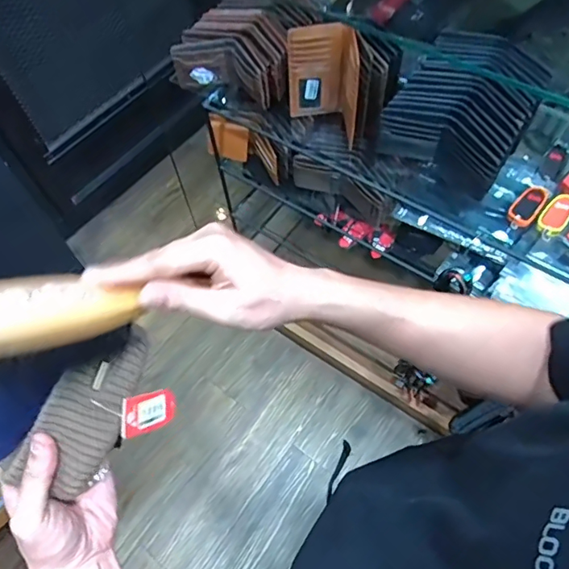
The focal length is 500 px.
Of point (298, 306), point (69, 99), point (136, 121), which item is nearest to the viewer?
point (298, 306)

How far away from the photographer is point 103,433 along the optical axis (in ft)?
1.196

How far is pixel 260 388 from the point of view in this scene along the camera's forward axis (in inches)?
63.82

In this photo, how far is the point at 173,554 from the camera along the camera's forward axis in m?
1.393

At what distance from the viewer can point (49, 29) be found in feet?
4.465

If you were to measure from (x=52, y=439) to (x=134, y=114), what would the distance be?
155.0 cm

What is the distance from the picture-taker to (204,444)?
155.6 centimetres

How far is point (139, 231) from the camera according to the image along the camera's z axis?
202.7cm

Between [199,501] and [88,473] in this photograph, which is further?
[199,501]

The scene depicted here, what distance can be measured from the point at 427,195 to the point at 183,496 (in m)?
1.109

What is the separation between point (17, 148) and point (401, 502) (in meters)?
1.597

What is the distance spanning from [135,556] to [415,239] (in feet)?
3.711

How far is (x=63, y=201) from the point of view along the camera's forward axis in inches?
70.94

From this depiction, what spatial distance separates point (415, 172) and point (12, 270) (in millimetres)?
1145

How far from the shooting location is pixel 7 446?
0.358 meters

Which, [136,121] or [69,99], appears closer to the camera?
[69,99]

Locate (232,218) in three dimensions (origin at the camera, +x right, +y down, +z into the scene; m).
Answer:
(-0.135, -0.171, 1.299)

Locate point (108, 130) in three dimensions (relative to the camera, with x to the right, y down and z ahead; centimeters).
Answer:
(-60.1, -52.7, 170.7)

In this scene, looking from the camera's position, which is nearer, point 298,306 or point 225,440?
point 298,306

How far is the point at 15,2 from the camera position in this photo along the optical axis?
128.9 cm

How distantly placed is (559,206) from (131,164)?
1489 millimetres

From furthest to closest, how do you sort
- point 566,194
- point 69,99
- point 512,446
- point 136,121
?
point 136,121
point 69,99
point 566,194
point 512,446

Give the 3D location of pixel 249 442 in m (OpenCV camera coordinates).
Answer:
(-0.109, 0.490, 1.548)
